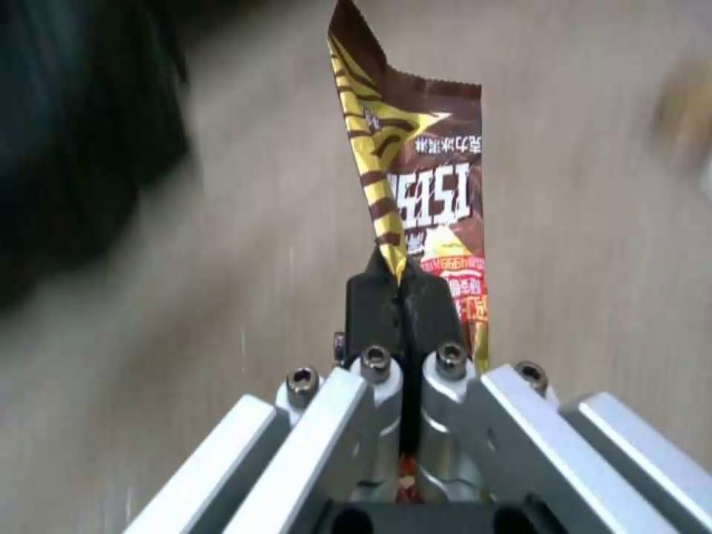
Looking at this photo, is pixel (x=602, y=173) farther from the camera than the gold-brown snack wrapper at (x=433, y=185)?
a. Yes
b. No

a.

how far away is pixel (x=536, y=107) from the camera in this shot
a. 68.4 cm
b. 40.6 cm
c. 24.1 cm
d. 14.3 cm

a.

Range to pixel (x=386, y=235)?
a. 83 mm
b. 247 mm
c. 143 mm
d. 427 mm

c.

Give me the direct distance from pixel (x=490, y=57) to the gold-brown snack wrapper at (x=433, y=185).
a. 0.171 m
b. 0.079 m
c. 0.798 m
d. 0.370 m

c.

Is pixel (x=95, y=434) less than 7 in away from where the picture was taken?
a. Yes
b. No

b.

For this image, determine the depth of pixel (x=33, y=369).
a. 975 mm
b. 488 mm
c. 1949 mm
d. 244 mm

b.

